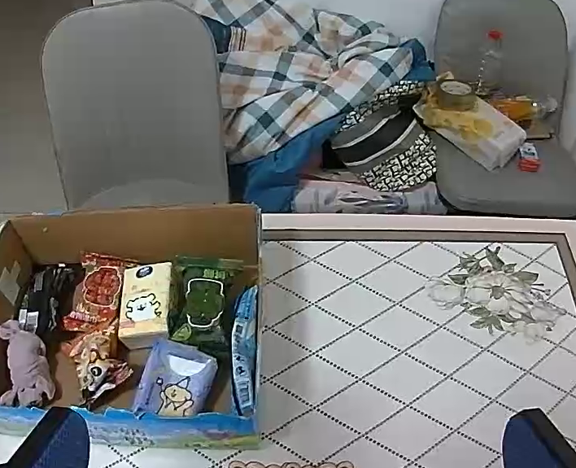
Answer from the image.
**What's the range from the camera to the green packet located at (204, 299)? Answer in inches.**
around 21.3 inches

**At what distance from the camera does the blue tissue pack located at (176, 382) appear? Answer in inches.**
around 19.2 inches

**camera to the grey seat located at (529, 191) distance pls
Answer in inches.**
around 43.4 inches

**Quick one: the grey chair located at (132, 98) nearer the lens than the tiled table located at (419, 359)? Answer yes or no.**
no

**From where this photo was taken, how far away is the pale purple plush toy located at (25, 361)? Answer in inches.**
around 19.5 inches

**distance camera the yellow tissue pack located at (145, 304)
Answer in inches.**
around 21.4 inches

